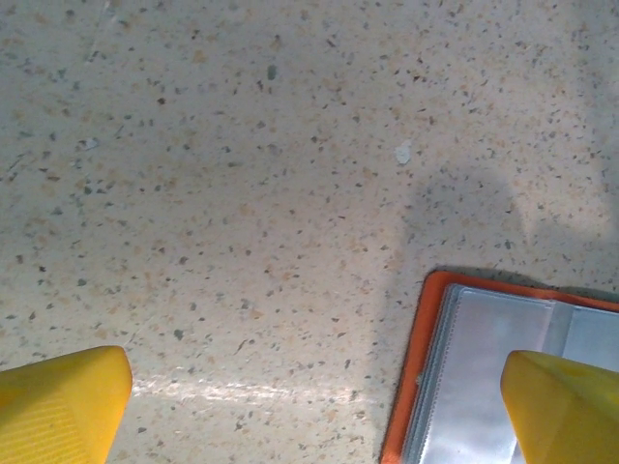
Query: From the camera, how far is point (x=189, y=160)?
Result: 13.7 centimetres
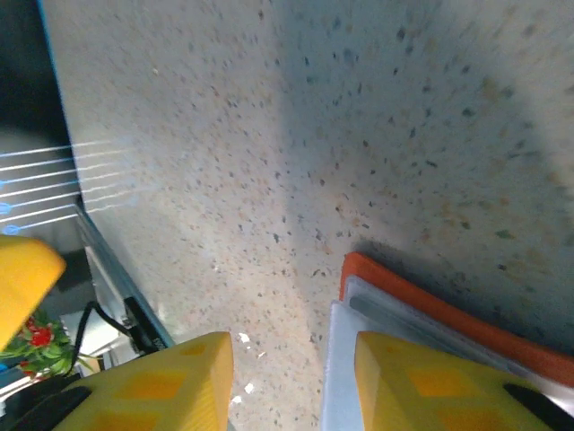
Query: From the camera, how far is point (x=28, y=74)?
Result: 42.2 centimetres
